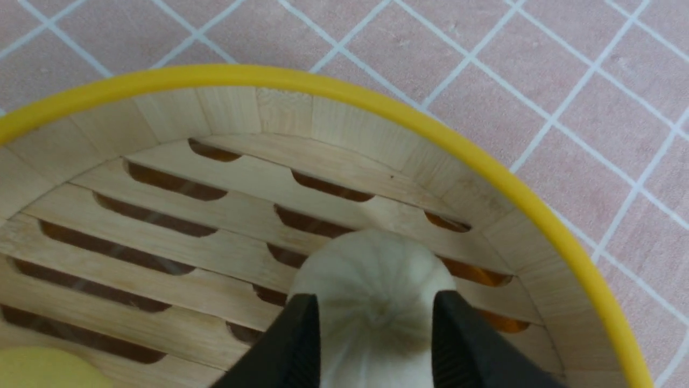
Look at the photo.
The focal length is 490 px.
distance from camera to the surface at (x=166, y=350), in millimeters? 154 millimeters
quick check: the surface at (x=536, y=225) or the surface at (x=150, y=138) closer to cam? the surface at (x=536, y=225)
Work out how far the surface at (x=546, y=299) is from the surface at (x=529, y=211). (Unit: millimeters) 29 millimeters
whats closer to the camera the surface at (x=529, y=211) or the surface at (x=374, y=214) the surface at (x=529, y=211)
